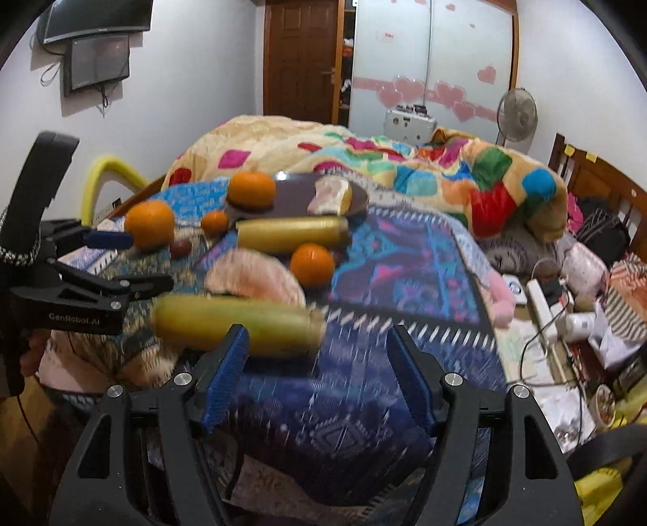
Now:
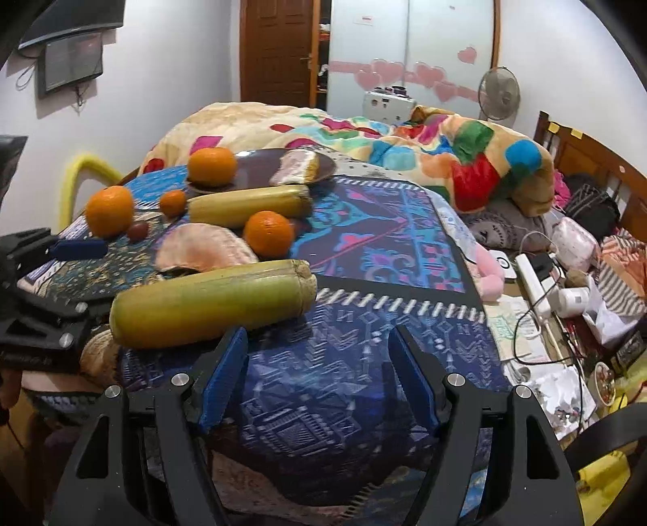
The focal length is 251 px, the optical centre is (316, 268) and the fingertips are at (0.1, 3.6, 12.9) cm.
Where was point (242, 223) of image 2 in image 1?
[287, 253]
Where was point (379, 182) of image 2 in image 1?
[406, 214]
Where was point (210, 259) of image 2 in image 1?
[261, 287]
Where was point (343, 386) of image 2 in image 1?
[380, 400]
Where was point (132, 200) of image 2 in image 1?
[173, 216]
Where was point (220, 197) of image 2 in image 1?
[264, 224]
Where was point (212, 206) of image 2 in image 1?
[258, 234]
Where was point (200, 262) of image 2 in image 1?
[251, 290]
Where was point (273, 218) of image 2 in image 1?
[317, 251]
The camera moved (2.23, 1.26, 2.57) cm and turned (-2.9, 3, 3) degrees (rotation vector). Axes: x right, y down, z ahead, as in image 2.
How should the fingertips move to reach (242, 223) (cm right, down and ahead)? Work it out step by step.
Same point in image 1: (287, 253)
Lens distortion: too large to triangulate
Estimated depth ≈ 20.4 cm
Right of the camera ≈ -6.2 cm
Down from the camera ≈ -3.8 cm
From the fingertips = (right, down, depth) − fingertips = (-6.2, -3.8, 20.4) − (0.1, 3.6, 12.9) = (-6.3, -7.4, 7.5) cm
Is that point where the fingertips would close? no
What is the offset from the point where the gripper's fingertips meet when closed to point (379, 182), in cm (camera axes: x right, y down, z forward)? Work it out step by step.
Same point in image 1: (406, 214)
Lens distortion: too large to triangulate
Estimated depth ≈ 30.9 cm
Right of the camera ≈ 8.4 cm
Down from the camera ≈ -11.3 cm
From the fingertips = (right, down, depth) − fingertips = (8.4, -11.3, 30.9) − (0.1, 3.6, 12.9) = (8.3, -14.9, 18.0) cm
Is that point where the fingertips would close? no
